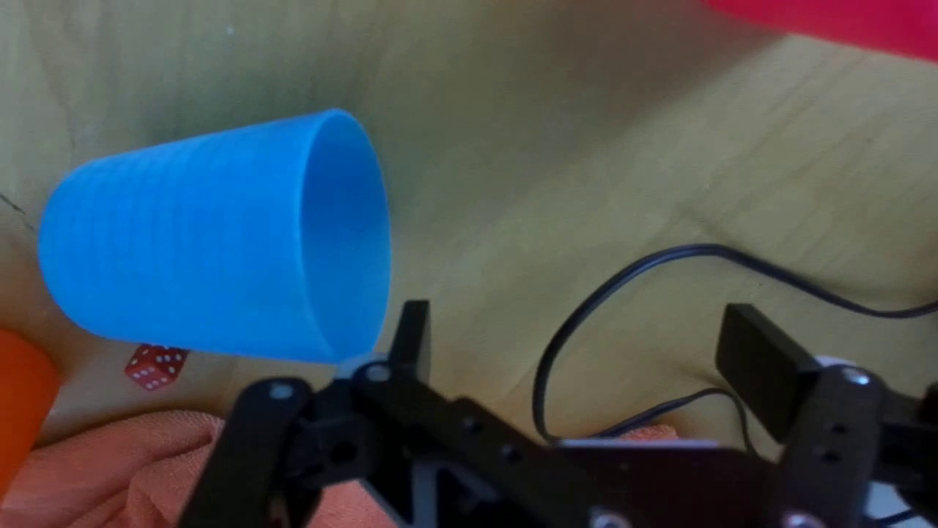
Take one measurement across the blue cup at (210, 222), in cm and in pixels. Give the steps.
Actual size ≈ 6.2 cm
Edges: (194, 137), (237, 354)
Size in pixels = sqrt((237 - 194)^2 + (354 - 137)^2) = 221 px
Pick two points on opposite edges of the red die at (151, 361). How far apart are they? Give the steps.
Actual size ≈ 2.0 cm
Edges: (134, 353), (177, 375)
Size in pixels = sqrt((177 - 134)^2 + (375 - 353)^2) = 48 px
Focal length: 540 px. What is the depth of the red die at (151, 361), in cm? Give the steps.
Distance = focal length * actual size / size in pixels = 540 * 2.0 / 48 = 22.5 cm
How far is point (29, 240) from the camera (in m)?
0.207
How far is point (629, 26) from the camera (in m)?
0.169
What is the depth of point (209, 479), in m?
0.085
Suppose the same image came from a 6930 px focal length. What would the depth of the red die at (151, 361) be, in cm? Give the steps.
Distance = focal length * actual size / size in pixels = 6930 * 2.0 / 48 = 288.8 cm
